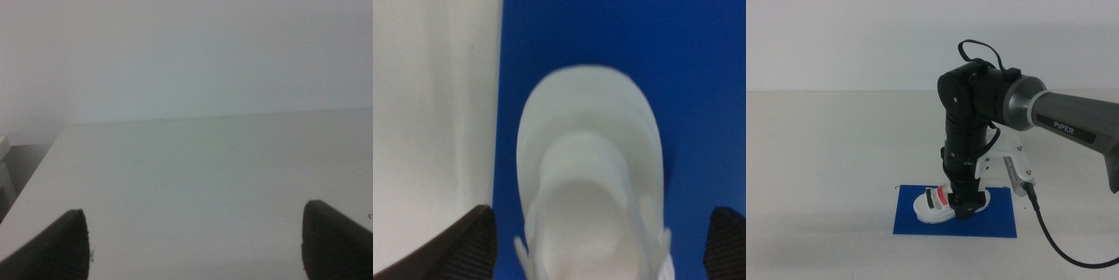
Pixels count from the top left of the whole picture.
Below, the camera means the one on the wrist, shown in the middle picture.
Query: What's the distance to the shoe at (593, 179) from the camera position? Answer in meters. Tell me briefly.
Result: Its depth is about 0.130 m.
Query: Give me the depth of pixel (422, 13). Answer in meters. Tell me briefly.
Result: Close to 0.122 m.
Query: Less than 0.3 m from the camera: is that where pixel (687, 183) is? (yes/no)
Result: yes
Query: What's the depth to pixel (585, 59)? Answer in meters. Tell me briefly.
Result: That's 0.128 m.
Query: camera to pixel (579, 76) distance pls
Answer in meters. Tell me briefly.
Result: It's roughly 0.131 m from the lens.
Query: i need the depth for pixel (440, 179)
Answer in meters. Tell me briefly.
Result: Estimated at 0.145 m.
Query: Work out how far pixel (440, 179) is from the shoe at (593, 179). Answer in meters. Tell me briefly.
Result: 0.063 m or so.
